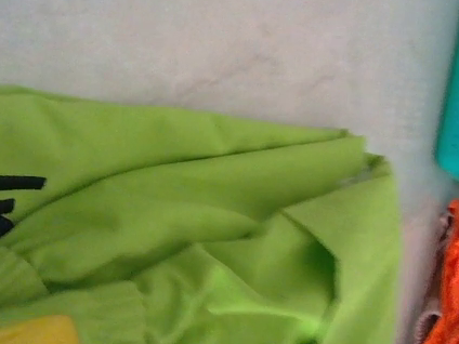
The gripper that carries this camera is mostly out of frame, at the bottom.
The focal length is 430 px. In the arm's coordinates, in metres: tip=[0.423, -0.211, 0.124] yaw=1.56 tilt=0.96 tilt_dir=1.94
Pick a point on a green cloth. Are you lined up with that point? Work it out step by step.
Green cloth: pixel (219, 252)
Spot straight below the gripper: (102, 266)
Gap right in the picture ≈ 0.042 m
Gap up in the picture ≈ -0.005 m (measured in the arm's xy plane; from this camera angle, the point appears above the landing spot)
Picture right, in the arm's axes = (cos(yaw), sin(yaw)) = (cos(1.56), sin(1.56)) = (0.011, 1.000)
Picture up, in the arm's axes = (-sin(yaw), cos(yaw)) = (-1.000, 0.011)
Move = gap right · picture right + gap up · picture up = 0.042 · (0.011, 1.000) + (-0.005) · (-1.000, 0.011) = (0.005, 0.042) m
New position = tip + move = (0.423, -0.211) + (0.005, 0.042) = (0.428, -0.169) m
Length of the move = √(0.005² + 0.042²) = 0.042 m
Lined up (within 0.02 m)? 0.042 ≥ 0.02, so no
